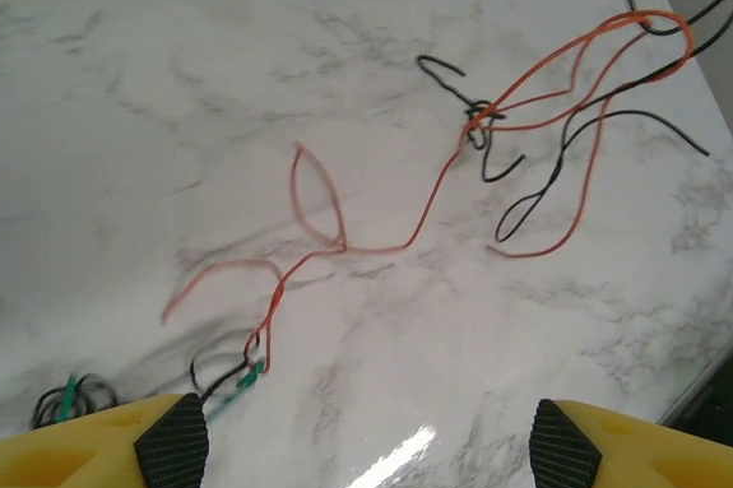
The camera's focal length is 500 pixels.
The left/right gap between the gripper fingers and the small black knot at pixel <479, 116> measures 7.6 centimeters right.
